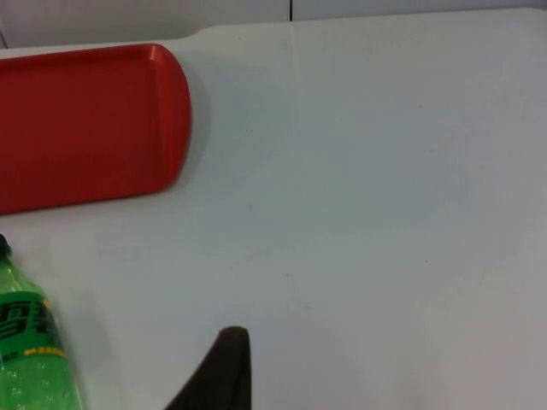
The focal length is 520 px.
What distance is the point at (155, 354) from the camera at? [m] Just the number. 0.418
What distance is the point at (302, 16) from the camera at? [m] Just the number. 0.731
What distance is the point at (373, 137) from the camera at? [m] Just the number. 0.576
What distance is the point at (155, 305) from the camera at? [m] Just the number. 0.446
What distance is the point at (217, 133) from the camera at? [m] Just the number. 0.586
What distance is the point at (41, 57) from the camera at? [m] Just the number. 0.664
